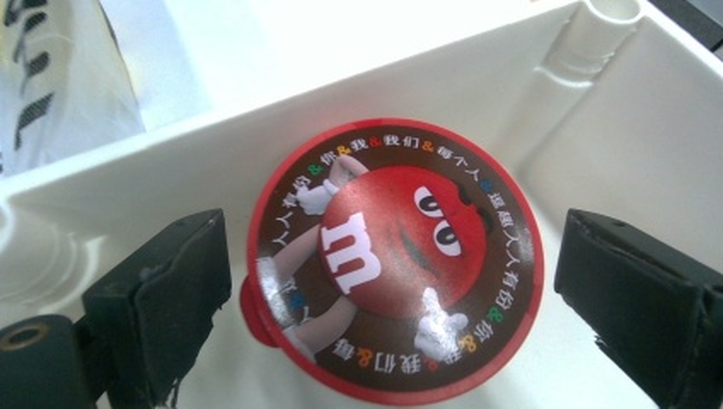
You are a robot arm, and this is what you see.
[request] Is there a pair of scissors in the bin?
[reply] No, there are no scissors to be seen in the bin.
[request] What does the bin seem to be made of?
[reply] The bin seems to be made of white plastic.
[request] Can you estimate how far the round red container located at (394, 259) is from the white plastic bin located at (597, 145), in centimetres?
[reply] 10.7cm.
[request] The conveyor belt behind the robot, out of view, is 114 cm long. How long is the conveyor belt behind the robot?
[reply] The conveyor belt is 114 cm long.
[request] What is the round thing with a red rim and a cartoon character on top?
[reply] An M&M's candy container
[request] Which is closer to the camera if you compare pixel (595, 256) and the white plastic bin located at (597, 145)?
[reply] Pixel (595, 256).
